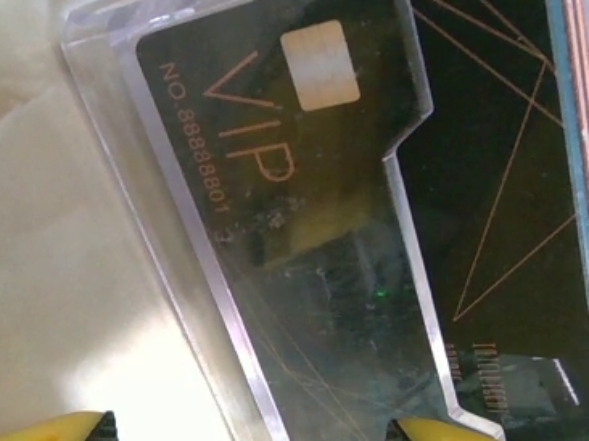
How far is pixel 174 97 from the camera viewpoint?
9.0 centimetres

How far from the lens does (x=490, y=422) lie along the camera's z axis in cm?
10.8

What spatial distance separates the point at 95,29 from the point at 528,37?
0.203ft

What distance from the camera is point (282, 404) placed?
0.373 feet

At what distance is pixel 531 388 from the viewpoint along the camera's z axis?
0.10 metres

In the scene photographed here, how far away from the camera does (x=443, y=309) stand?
0.325 ft

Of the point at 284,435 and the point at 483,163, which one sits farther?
the point at 284,435

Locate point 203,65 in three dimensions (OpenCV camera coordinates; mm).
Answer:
(-13, -22, 87)

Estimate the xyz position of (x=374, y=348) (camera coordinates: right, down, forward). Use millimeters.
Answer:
(13, 21, 104)

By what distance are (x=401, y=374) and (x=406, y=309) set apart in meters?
0.01

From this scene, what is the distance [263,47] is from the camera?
0.09 meters

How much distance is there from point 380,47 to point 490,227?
3.0cm

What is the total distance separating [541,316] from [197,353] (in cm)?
5.8

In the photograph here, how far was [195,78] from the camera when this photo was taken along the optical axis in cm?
8.8

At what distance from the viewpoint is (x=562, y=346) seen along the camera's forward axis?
0.328ft

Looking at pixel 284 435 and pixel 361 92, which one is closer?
pixel 361 92

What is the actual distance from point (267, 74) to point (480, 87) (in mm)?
28

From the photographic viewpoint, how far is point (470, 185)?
0.293 ft

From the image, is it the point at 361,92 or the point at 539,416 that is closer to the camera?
the point at 361,92

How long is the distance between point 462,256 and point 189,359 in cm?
5.2

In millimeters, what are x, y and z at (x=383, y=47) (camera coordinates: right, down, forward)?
(11, -22, 82)
